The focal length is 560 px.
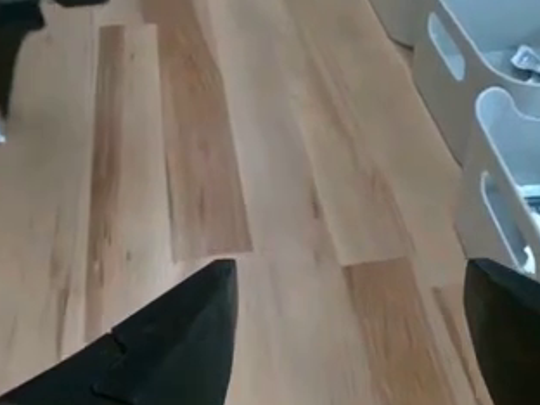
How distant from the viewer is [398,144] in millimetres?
361

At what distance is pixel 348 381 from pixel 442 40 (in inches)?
8.50

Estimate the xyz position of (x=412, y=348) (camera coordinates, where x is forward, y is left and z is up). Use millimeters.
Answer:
(271, -70, -71)

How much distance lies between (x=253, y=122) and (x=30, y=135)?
143 millimetres

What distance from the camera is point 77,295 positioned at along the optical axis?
293 mm

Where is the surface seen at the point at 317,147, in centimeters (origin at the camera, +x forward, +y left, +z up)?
(35.9, -3.1, 3.5)

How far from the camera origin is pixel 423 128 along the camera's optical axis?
1.217ft

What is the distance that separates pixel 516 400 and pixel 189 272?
231mm

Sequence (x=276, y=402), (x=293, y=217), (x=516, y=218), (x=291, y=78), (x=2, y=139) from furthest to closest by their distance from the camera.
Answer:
(x=291, y=78) > (x=2, y=139) > (x=293, y=217) > (x=276, y=402) > (x=516, y=218)

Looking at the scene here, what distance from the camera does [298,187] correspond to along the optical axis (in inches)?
13.30

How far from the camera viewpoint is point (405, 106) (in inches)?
15.17

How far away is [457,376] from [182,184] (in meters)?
0.186

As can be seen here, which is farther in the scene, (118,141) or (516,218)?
(118,141)

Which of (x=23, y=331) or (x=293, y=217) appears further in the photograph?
(x=293, y=217)

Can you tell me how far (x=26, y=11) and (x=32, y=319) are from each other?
0.169 m

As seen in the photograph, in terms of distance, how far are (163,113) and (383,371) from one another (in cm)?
22.1

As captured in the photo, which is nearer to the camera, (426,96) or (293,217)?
(293,217)

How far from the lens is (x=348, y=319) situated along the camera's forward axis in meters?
0.282

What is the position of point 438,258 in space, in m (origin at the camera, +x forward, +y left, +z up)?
(0.304, -0.093, -0.031)

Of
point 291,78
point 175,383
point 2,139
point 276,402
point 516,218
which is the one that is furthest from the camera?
point 291,78

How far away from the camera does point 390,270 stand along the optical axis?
300 mm

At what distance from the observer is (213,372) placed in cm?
8.8

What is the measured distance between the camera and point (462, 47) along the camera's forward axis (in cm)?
30.4
